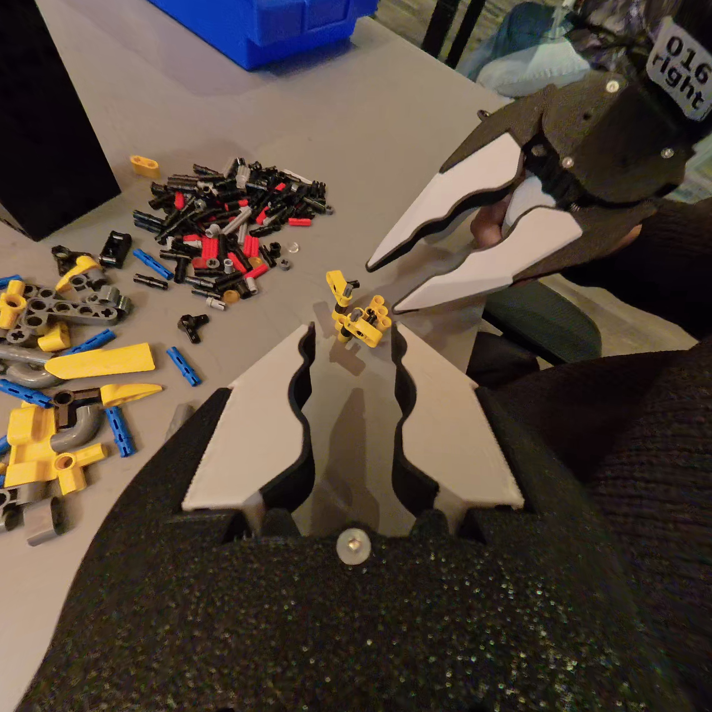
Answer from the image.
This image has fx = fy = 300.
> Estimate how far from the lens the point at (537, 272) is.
Looks like 6.1 inches.
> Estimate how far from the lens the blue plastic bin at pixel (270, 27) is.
Looks like 9.7 inches.
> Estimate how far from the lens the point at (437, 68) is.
Looks like 15.7 inches.
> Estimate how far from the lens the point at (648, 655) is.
Looks like 1.7 inches.
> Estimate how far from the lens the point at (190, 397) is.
Looks like 5.9 inches.
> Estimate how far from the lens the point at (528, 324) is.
Looks like 13.2 inches.
